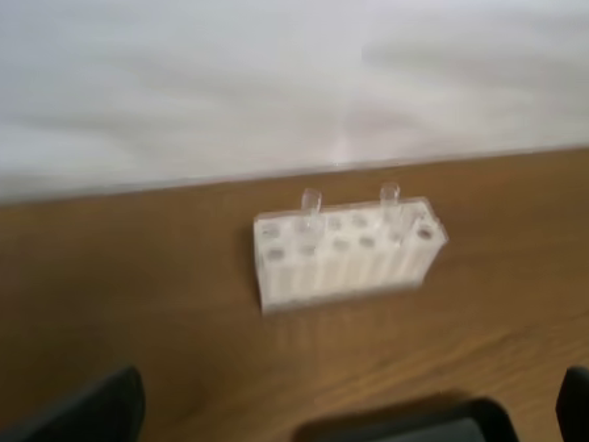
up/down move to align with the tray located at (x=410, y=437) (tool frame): 266 millimetres down
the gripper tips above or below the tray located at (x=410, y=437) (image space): Above
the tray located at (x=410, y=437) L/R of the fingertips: Right
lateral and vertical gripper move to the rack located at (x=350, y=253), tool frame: 16 millimetres left, 122 millimetres down
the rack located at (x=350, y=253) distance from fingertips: 307 millimetres
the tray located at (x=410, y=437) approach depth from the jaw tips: 197 millimetres
